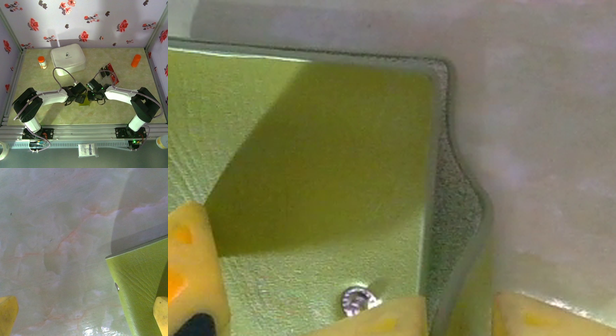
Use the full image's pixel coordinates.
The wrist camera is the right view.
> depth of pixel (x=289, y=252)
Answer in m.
Pixel (x=289, y=252) sits about 0.125 metres away.
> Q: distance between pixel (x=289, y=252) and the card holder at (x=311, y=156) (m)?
approx 0.024 metres
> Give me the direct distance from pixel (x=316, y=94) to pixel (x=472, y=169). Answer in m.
approx 0.038 metres
